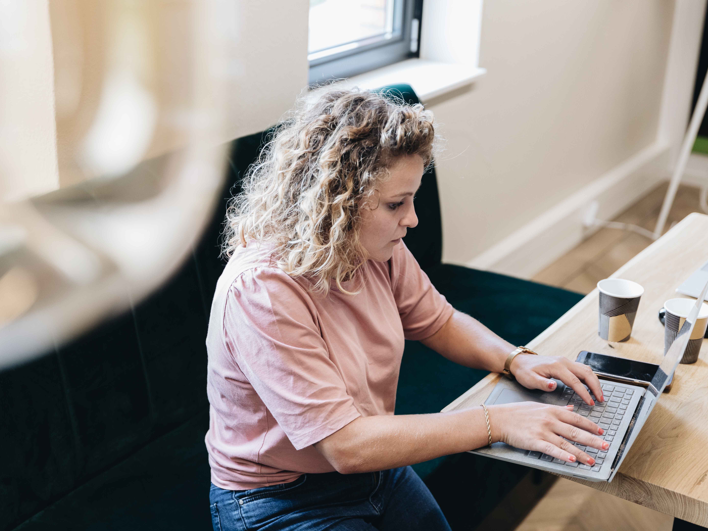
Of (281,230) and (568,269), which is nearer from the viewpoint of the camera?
(281,230)

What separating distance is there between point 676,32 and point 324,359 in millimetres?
3539

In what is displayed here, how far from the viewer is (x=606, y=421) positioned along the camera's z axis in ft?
3.75

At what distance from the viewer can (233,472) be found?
121 centimetres

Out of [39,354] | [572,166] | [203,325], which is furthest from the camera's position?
[572,166]

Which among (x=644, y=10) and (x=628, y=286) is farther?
(x=644, y=10)

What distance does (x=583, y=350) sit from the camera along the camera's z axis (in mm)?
1374

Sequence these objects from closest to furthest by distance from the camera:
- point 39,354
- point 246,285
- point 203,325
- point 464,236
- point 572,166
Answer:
point 246,285
point 39,354
point 203,325
point 464,236
point 572,166

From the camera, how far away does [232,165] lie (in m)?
1.69

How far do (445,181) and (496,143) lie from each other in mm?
332

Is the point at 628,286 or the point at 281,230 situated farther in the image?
the point at 628,286

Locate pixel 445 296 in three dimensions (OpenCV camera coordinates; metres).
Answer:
(0.24, 0.08, 2.04)

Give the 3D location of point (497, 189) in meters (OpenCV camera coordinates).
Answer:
(0.54, -0.29, 2.92)

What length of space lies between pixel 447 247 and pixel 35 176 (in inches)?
63.8

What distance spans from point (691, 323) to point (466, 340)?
0.41 metres

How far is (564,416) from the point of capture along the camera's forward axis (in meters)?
1.11

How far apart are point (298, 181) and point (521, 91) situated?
1.94 m

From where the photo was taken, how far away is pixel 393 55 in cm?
263

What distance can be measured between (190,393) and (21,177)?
0.55 metres

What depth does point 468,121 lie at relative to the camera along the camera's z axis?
8.63 ft

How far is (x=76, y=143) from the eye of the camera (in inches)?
57.1

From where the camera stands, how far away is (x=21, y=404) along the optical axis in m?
1.31

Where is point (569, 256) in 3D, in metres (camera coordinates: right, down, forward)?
(0.96, -0.04, 3.46)
